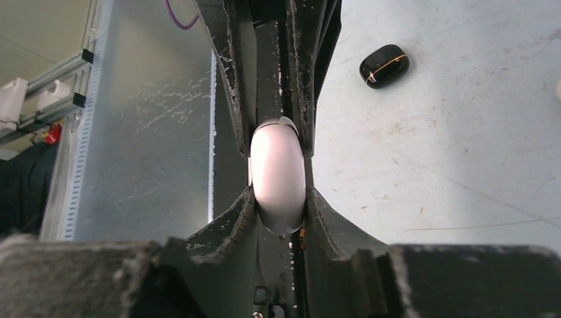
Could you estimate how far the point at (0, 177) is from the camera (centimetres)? approx. 78.2 centimetres
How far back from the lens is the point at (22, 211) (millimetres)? approx. 689 millimetres
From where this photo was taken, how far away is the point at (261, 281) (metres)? approx. 0.346 metres
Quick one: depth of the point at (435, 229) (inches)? approx. 11.1 inches
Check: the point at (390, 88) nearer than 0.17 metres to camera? no
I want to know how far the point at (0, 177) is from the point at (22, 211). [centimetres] approx. 19.0 centimetres
